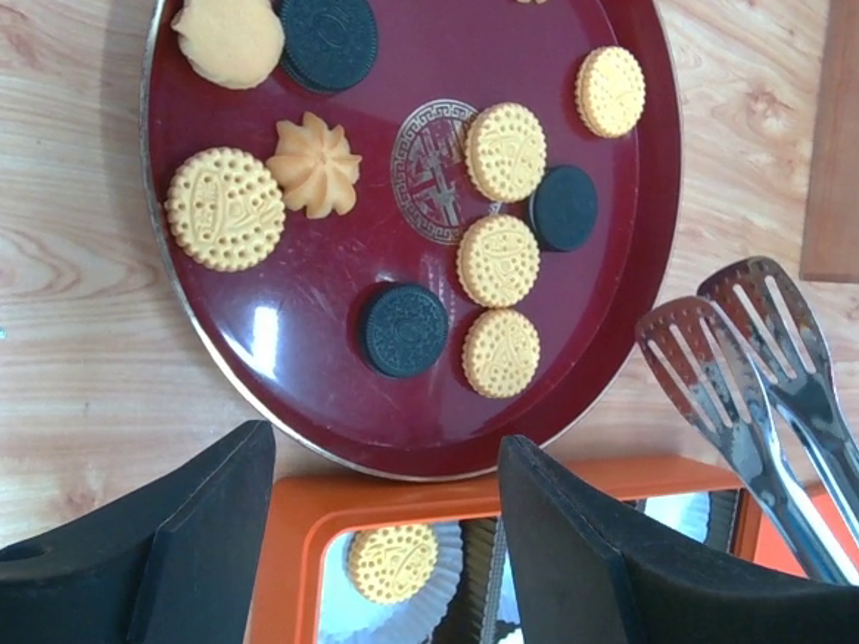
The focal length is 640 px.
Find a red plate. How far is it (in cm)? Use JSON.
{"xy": [472, 52], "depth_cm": 31.5}
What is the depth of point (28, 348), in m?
0.239
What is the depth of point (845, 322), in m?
0.549
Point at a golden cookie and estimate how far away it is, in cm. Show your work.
Position in the image: (224, 198)
Edge pixels: (197, 154), (252, 265)
Apparent size = sqrt((252 - 197)^2 + (265 - 154)^2) = 124 px
Physical size ≈ 4.8 cm
Distance from the camera = focal length * physical size / apparent size = 640 * 4.8 / 124 = 24.8 cm
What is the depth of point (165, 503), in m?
0.094
